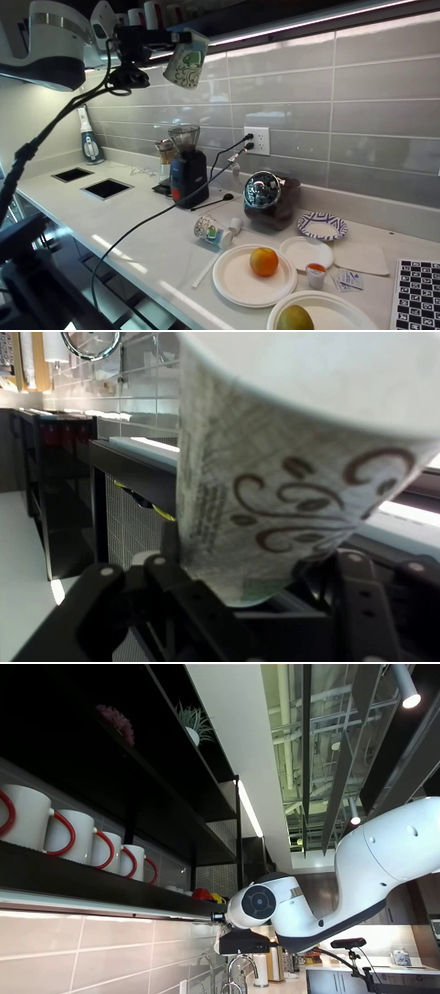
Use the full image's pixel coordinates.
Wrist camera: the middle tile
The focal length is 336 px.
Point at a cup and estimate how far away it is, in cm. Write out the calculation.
Pixel: (274, 488)
Edges: (177, 469), (422, 469)
Size in the image = 422 − 177 = 245 px
Physical size ≈ 6.5 cm
Distance = focal length × physical size ÷ size in the image = 336 × 6.5 ÷ 245 = 8.9 cm
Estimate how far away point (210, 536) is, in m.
0.112
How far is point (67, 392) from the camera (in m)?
2.131
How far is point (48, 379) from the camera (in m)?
1.996
